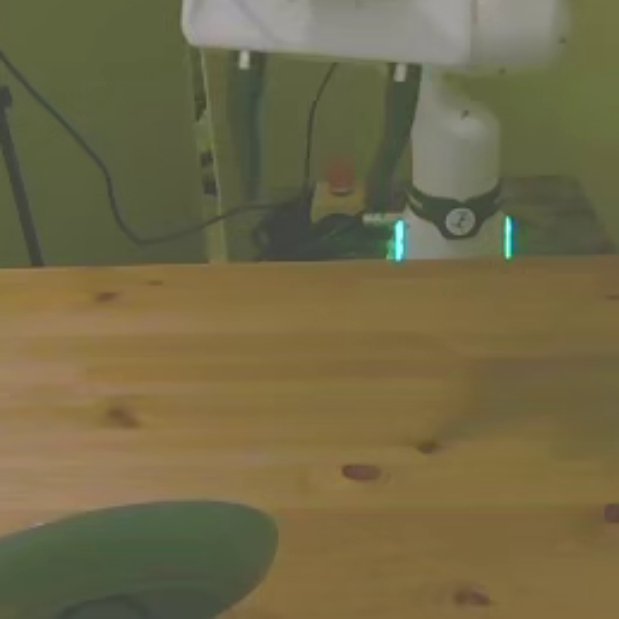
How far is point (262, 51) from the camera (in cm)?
63.5
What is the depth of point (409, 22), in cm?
59.7
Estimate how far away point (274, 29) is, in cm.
62.0
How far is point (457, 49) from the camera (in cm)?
59.2
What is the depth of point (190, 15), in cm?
63.3
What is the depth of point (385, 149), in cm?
62.8
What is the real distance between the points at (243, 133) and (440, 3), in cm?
15.5
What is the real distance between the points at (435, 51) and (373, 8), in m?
0.050
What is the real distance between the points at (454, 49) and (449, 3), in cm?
2.8
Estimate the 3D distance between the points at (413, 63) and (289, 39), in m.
0.084
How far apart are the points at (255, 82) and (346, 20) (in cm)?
7.5
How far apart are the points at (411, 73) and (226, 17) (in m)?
0.130
